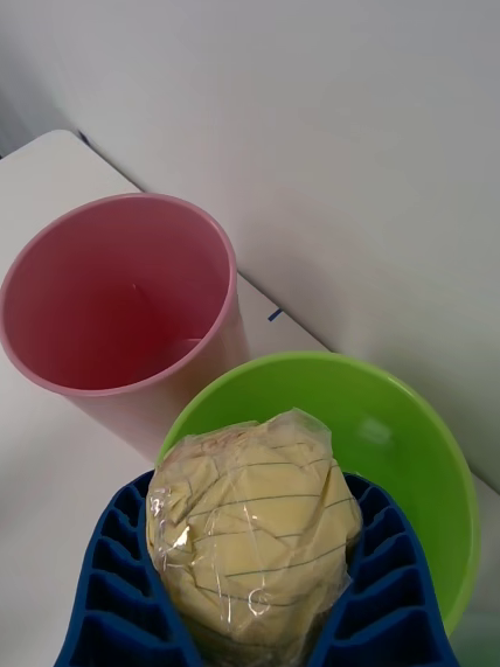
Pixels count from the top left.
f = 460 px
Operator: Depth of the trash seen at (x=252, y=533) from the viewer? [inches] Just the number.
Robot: 3.9
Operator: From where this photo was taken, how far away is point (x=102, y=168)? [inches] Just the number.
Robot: 27.9
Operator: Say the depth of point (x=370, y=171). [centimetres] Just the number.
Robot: 30.6
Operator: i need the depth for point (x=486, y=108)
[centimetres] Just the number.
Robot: 22.0
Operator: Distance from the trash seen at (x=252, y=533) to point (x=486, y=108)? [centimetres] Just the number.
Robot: 22.5
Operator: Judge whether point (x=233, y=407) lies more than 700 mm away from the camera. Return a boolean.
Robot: False
